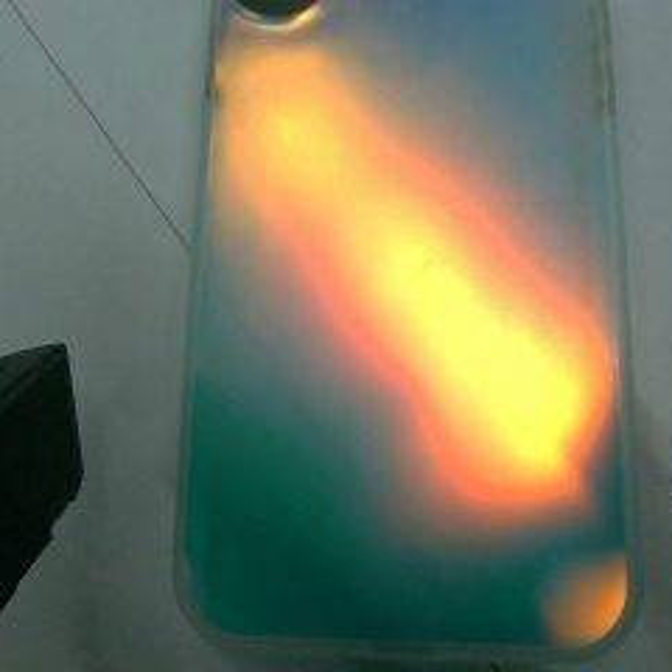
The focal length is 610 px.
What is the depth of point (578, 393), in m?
0.107
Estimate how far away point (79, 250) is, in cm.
11.7
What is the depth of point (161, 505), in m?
0.107
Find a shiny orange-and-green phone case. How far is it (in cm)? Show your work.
Position in the image: (407, 337)
Edge pixels: (189, 331), (625, 331)
Apparent size = 625 − 189 = 436 px
Actual size ≈ 7.9 cm
Distance from the camera = focal length × actual size / apparent size = 610 × 7.9 / 436 = 11.1 cm
